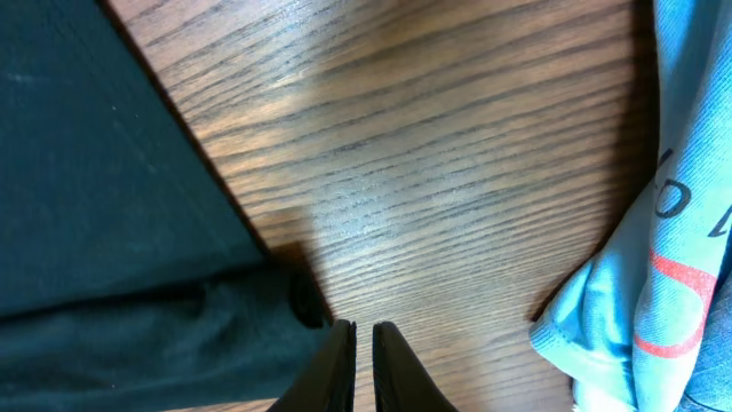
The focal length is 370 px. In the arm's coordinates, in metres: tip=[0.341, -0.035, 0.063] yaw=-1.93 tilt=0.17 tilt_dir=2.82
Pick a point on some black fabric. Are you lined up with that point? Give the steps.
Black fabric: pixel (138, 332)
Spot straight below the gripper: (362, 192)
Offset right in the picture ≈ -0.118 m
Offset up in the picture ≈ -0.084 m
Picture right, in the arm's axes = (cos(yaw), sin(yaw)) = (cos(-1.93), sin(-1.93)) = (-0.352, -0.936)
Picture up, in the arm's axes = (-sin(yaw), cos(yaw)) = (0.936, -0.352)
Move = offset right * picture right + offset up * picture up = -0.118 * (-0.352, -0.936) + (-0.084) * (0.936, -0.352) = (-0.037, 0.140) m
Target = tip + move = (0.341, -0.035) + (-0.037, 0.140) = (0.304, 0.105) m
Distance to move = sqrt((-0.037)^2 + 0.140^2) = 0.145 m
Lined up (within 0.02 m)? 0.145 >= 0.02, so no
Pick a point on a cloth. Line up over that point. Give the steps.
Cloth: pixel (619, 327)
Spot straight below the gripper: (362, 192)
Offset right in the picture ≈ 0.115 m
Offset up in the picture ≈ -0.057 m
Picture right, in the arm's axes = (cos(yaw), sin(yaw)) = (cos(-1.93), sin(-1.93)) = (-0.352, -0.936)
Picture up, in the arm's axes = (-sin(yaw), cos(yaw)) = (0.936, -0.352)
Move = offset right * picture right + offset up * picture up = 0.115 * (-0.352, -0.936) + (-0.057) * (0.936, -0.352) = (-0.094, -0.088) m
Target = tip + move = (0.341, -0.035) + (-0.094, -0.088) = (0.247, -0.123) m
Distance to move = sqrt((-0.094)^2 + (-0.088)^2) = 0.129 m
Already lined up (within 0.02 m)? 0.129 >= 0.02, so no
